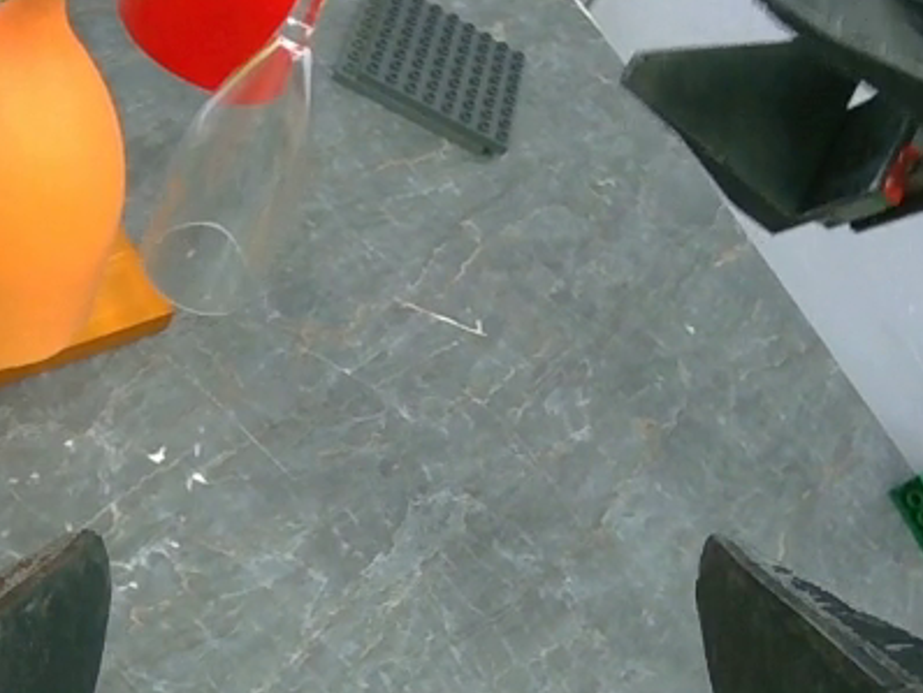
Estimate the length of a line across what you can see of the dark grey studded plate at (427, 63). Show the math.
Physical span ≈ 14.1 cm
Edges: (354, 25), (512, 108)
Span in the image = √((512 − 354)² + (108 − 25)²) = 178 px
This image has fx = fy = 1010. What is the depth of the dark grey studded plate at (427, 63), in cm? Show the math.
Depth = focal length × physical span ÷ span in the image = 1010 × 14.1 ÷ 178 = 80.0 cm
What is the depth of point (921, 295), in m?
0.84
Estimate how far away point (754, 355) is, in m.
0.82
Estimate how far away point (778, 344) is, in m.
0.85
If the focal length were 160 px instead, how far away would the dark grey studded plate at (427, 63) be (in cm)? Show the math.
Depth = focal length × physical span ÷ span in the image = 160 × 14.1 ÷ 178 = 12.7 cm
